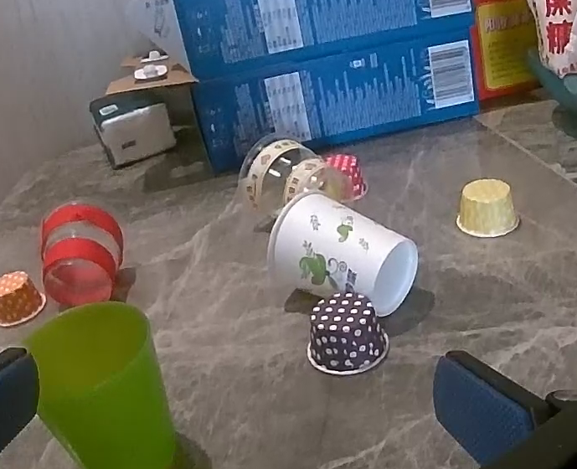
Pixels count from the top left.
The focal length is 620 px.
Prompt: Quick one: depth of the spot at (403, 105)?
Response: 63.8 centimeters

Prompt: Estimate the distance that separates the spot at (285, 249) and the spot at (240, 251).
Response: 10.9 centimeters

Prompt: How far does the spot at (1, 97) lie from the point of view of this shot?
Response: 79.9 centimeters

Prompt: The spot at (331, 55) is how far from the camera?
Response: 60.4 centimeters

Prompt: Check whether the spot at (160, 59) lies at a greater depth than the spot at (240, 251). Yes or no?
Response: yes

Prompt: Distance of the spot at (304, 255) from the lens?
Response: 38.4 centimeters

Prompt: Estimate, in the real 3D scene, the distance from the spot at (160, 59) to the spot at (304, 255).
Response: 43.2 centimeters

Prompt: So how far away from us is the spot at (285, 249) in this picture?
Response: 39.1 centimeters

